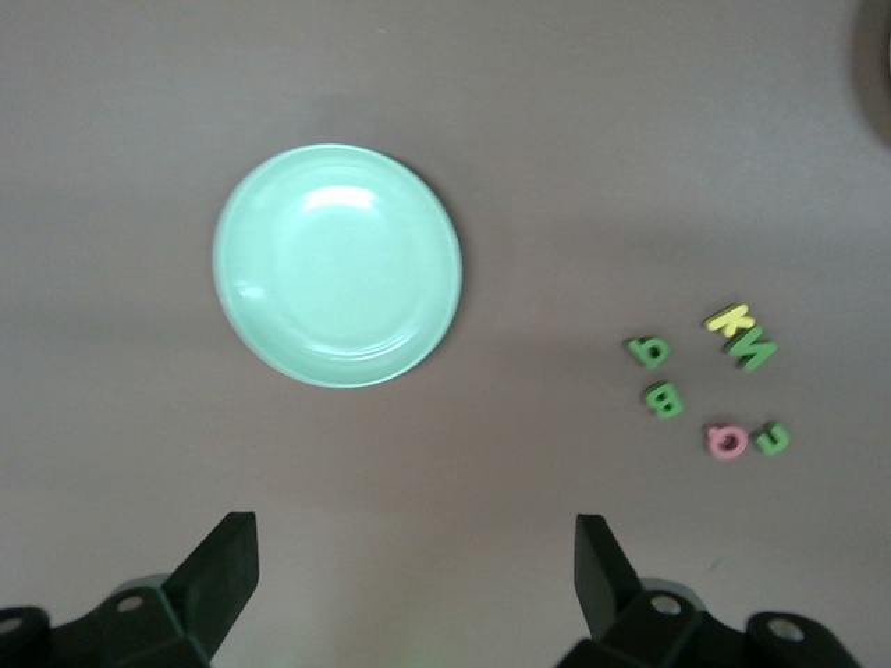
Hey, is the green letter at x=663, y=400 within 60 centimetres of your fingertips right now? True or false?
True
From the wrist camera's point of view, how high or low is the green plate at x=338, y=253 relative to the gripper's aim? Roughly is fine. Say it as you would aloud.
Up by eleven centimetres
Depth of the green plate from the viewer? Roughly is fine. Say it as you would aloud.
Forty-six centimetres
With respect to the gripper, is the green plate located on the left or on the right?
Left
